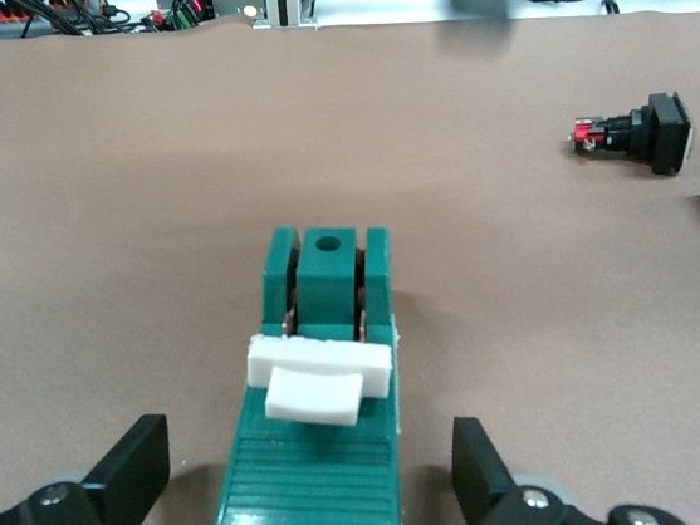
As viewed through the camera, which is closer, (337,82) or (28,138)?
(28,138)

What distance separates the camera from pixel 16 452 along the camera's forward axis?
0.512 feet

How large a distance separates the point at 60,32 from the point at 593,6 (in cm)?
73.2

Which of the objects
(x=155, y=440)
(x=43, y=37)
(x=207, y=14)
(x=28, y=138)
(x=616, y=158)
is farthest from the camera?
(x=207, y=14)

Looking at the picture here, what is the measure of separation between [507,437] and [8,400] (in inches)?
6.91

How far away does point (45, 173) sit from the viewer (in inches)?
12.35

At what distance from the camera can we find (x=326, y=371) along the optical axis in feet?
0.41

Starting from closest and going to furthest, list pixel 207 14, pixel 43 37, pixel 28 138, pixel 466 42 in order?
pixel 28 138, pixel 466 42, pixel 43 37, pixel 207 14

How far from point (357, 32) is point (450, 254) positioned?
0.45m

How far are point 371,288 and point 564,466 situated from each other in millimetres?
81

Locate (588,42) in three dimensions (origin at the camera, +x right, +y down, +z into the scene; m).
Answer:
(0.257, -0.238, 0.525)

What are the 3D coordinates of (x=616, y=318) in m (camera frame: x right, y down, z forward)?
(0.109, 0.023, 0.199)

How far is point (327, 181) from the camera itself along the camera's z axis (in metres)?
0.29

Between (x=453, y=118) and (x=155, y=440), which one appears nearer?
(x=155, y=440)

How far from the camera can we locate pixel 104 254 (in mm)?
243

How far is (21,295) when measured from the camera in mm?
218

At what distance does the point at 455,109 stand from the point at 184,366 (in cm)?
29.4

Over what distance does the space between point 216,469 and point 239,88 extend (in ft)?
1.20

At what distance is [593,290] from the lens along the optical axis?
21.4cm

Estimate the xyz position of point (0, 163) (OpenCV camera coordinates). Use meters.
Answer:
(-0.241, -0.068, 0.327)

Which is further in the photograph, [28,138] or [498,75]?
[498,75]

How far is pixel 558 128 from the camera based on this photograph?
1.146 feet

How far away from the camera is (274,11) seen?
0.60m
